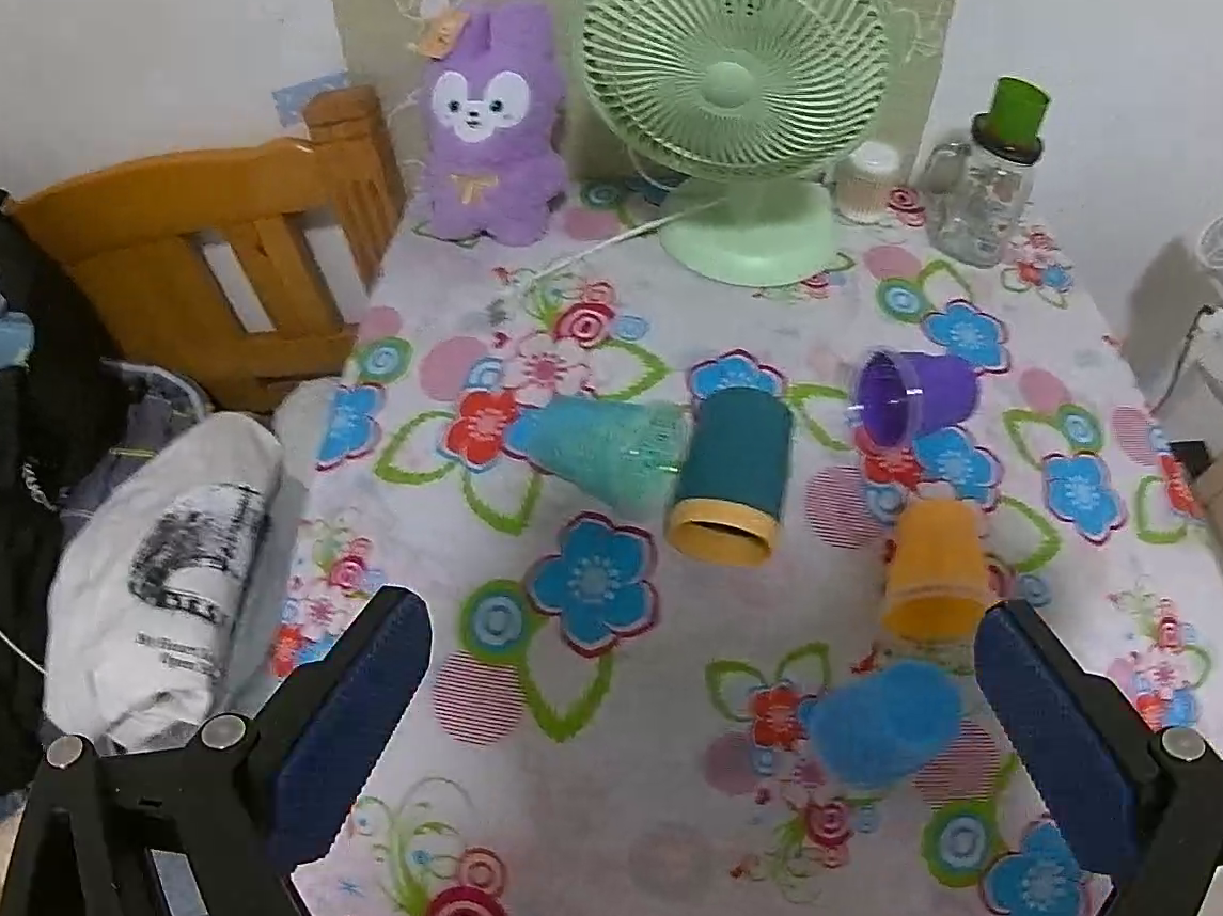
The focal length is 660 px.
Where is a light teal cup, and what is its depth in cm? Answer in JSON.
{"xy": [602, 448], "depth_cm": 39.0}
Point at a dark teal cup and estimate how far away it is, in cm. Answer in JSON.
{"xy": [733, 478], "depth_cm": 38.8}
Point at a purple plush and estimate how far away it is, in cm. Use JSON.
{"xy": [490, 131], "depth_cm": 51.1}
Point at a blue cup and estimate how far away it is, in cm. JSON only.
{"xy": [886, 726], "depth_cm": 27.8}
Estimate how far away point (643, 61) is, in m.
0.382
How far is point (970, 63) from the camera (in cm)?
57.2
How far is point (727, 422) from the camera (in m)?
0.419
